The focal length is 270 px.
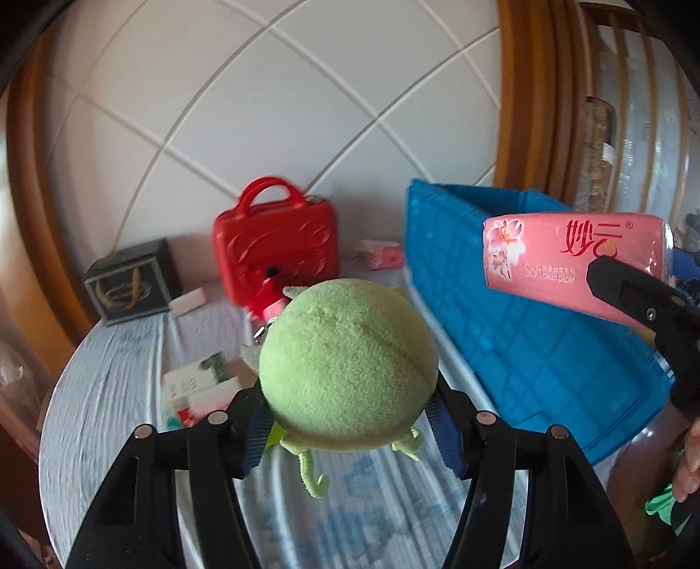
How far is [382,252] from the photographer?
0.762 meters

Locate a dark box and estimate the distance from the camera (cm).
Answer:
(131, 284), 53.0 cm

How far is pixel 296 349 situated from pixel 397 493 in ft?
1.138

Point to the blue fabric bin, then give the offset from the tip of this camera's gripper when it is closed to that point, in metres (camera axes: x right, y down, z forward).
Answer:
(525, 328), offset (0.208, 0.005, 0.133)

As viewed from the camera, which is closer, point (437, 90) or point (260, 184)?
point (260, 184)

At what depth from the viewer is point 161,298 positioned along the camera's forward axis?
0.593 metres

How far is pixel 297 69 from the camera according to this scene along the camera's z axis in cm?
49.4

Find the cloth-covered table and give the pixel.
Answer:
(109, 394)

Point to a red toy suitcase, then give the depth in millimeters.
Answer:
(276, 245), 560 millimeters

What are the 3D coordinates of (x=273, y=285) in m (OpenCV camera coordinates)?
(-0.158, -0.021, 0.555)

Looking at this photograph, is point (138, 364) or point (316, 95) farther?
point (316, 95)

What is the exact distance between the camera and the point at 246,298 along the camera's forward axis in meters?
0.595

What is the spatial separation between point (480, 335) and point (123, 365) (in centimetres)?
74.5

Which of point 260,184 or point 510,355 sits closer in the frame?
point 510,355

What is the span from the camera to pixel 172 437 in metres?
0.064

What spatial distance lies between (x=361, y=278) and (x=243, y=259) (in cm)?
32.8

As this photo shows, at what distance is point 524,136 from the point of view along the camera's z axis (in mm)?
635

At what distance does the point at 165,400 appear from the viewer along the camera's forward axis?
0.404 m

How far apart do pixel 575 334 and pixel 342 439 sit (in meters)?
0.249

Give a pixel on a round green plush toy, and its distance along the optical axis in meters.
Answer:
[345,363], 0.081 meters

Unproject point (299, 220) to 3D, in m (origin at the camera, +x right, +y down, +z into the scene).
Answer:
(-0.105, -0.159, 0.555)

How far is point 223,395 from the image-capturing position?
393 mm
